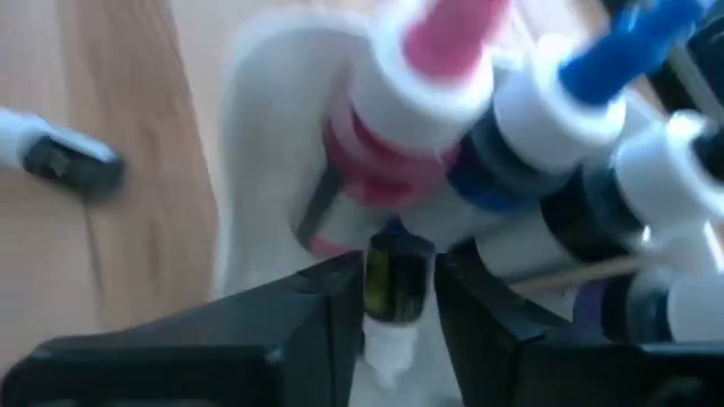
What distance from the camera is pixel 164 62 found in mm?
158

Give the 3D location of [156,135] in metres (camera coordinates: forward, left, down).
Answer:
(0.145, 0.084, -0.027)

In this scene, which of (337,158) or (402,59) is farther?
(337,158)

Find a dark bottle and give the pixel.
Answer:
(396,284)

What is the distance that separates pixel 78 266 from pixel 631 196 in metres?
0.169

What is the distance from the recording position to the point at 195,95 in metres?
0.156

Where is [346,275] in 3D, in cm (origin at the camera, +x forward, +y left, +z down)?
(8.7, 0.5, 1.7)

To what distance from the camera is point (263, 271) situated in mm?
129

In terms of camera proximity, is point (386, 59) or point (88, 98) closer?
point (386, 59)

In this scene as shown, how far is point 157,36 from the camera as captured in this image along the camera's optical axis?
0.162 m

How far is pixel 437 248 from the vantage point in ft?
0.419

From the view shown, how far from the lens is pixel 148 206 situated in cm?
13.4

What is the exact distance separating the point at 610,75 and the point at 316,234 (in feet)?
0.291

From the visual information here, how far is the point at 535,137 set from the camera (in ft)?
0.256

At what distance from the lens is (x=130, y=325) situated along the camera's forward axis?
4.69 inches

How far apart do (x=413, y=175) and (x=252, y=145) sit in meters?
0.044

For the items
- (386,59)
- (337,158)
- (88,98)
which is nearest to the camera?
(386,59)

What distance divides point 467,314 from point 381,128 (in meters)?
0.044
